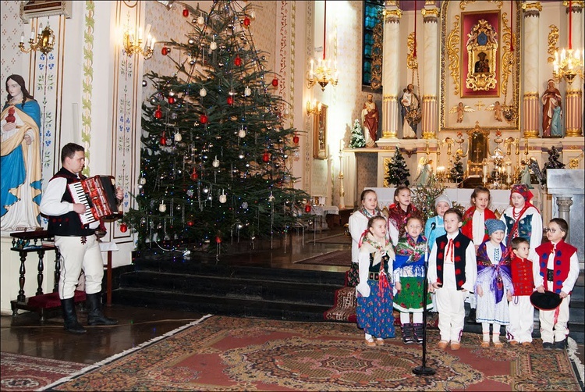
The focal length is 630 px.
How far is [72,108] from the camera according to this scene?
22.1 ft

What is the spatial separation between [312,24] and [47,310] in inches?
437

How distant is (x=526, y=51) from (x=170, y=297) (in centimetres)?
1317

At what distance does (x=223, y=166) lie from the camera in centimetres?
915

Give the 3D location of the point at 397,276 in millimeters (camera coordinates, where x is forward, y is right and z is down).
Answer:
(6121, 1023, 780)

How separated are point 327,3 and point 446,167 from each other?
5649mm

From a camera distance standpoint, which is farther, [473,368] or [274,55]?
[274,55]

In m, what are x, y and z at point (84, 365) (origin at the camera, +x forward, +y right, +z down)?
(5.27, -1.74, 1.42)

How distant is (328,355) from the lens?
5590mm

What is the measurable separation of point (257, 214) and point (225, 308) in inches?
72.2

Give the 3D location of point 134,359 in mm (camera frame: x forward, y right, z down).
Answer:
(5422, -1365, 1412)

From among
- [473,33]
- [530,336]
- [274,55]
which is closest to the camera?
[530,336]

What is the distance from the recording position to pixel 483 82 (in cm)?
1772

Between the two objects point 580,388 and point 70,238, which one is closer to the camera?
point 580,388

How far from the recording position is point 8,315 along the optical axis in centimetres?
709

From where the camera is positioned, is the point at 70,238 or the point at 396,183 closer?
the point at 70,238

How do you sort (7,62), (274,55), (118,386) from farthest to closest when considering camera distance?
1. (274,55)
2. (7,62)
3. (118,386)

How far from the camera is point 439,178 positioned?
53.7 feet

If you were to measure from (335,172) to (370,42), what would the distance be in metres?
4.73

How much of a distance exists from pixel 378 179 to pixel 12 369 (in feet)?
44.7

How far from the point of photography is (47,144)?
25.8ft

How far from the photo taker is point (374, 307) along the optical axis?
5980 mm

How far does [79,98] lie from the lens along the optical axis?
25.7 feet
